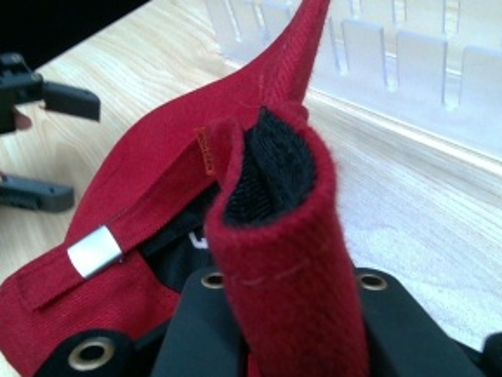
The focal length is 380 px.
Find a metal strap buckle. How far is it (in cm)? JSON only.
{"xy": [92, 252], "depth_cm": 21.5}
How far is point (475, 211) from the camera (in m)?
0.207
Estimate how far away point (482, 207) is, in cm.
20.7
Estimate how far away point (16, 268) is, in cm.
28.1
